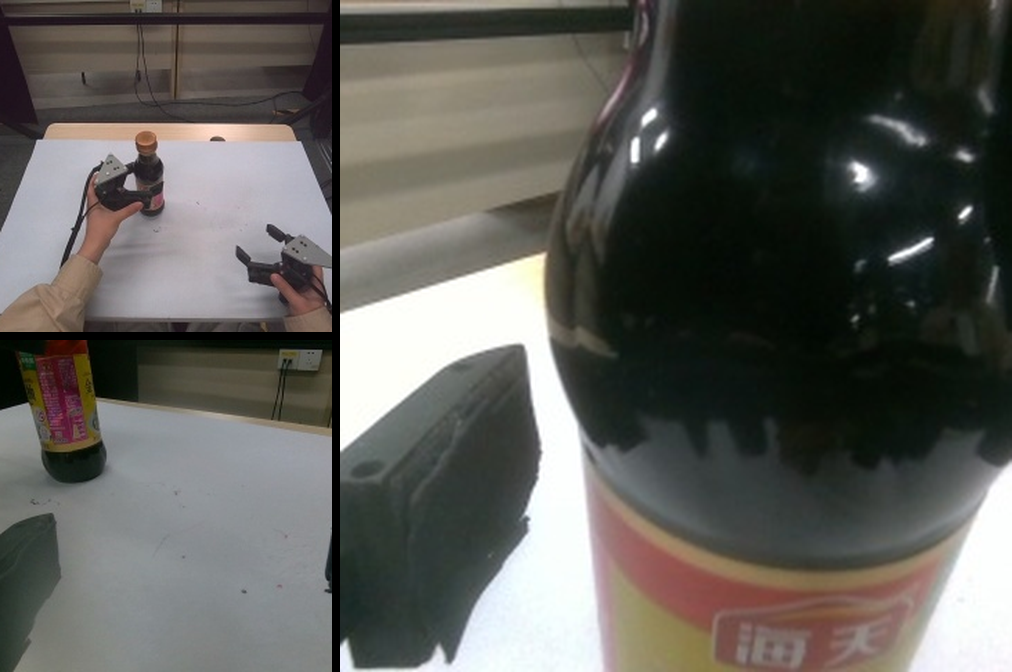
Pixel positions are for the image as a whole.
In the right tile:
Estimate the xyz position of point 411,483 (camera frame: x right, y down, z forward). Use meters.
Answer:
(-0.028, 0.016, 0.067)

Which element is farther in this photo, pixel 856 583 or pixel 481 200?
pixel 481 200

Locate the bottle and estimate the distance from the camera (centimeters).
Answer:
[803, 281], 4.7 centimeters

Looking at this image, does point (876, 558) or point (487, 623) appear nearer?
point (876, 558)

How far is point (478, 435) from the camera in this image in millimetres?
80

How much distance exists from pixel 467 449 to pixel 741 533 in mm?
39

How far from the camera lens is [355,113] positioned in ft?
4.266

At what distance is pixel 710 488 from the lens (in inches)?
2.12

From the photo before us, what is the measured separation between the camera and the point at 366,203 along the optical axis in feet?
4.561

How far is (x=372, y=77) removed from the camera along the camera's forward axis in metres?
1.294

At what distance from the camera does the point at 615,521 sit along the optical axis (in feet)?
0.258

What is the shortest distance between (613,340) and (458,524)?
3.1cm

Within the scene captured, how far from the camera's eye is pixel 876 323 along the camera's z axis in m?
0.047

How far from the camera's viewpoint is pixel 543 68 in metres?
1.566

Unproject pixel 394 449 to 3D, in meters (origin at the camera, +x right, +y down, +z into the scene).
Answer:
(-0.030, 0.012, 0.068)

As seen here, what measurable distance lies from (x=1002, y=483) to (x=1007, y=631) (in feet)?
0.238

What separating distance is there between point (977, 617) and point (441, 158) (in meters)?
1.520

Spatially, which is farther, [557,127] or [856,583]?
[557,127]
